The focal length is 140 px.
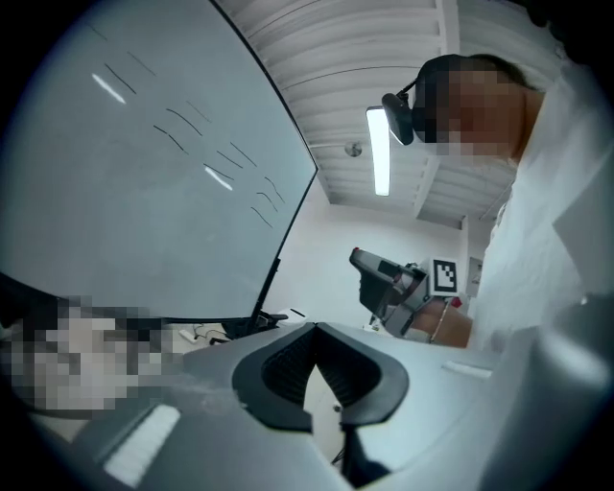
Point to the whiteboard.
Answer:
[145, 174]

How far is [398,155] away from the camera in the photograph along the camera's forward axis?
1.543 m

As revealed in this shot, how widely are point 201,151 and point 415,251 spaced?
2740mm

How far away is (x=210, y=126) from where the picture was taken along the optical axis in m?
0.283

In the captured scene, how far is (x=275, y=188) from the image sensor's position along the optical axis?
57.0 cm

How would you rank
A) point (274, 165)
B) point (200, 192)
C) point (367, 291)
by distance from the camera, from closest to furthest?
point (367, 291) → point (200, 192) → point (274, 165)

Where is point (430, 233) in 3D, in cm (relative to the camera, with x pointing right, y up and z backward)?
(214.2, 23.8, -211.4)

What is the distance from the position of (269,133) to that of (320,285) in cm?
213.5

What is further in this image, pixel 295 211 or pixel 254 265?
pixel 295 211

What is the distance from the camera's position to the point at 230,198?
0.413 metres

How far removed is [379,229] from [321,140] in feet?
5.700

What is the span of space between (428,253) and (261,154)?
267.9 cm

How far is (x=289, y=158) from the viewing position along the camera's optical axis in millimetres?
585

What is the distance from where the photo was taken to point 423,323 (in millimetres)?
184

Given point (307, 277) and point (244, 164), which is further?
point (307, 277)

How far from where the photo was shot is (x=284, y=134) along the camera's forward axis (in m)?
0.518

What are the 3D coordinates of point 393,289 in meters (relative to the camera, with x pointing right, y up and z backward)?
(0.142, -0.071, -0.217)

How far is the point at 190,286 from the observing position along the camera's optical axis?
1.163 feet
